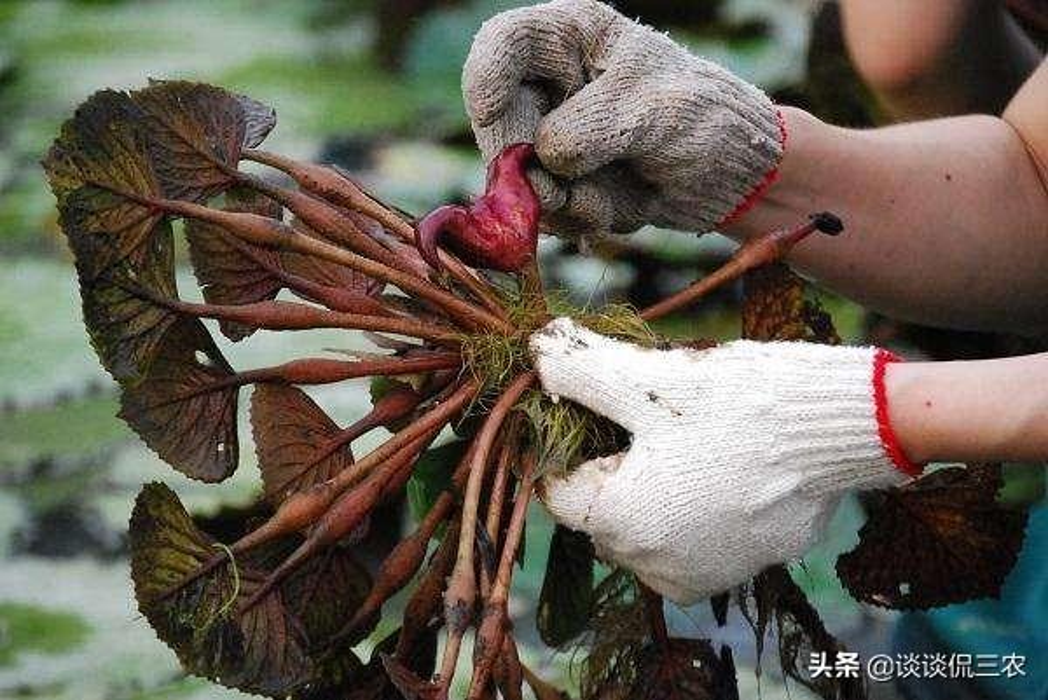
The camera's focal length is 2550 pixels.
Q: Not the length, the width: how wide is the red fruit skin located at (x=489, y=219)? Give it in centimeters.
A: I'd put it at 3.6 centimeters.
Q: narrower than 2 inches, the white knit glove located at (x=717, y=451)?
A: Nope.
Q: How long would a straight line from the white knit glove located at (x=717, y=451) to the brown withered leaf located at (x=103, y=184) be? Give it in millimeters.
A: That's roughly 295 millimeters.
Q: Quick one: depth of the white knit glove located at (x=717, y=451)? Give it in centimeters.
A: Its depth is about 110.1 centimeters.
